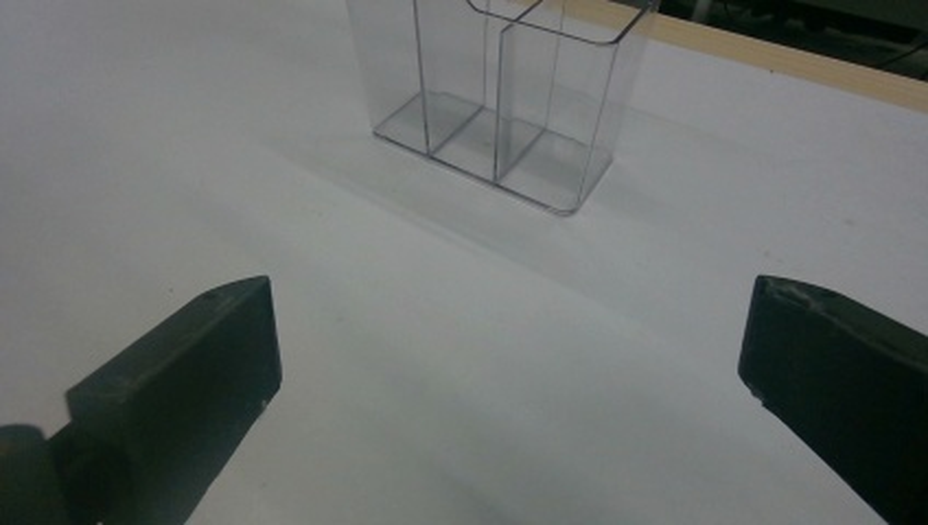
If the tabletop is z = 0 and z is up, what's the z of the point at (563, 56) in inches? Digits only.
3.1
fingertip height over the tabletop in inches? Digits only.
2.9
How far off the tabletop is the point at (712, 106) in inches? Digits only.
0.0
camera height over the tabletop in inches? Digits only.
6.5
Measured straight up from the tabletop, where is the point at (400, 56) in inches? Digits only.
2.1
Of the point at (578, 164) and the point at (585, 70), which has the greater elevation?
point at (585, 70)
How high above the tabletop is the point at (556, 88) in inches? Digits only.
2.5
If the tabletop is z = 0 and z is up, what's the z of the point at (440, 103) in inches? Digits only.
1.5
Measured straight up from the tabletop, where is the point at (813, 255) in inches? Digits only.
0.0
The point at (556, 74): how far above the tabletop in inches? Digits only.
2.8
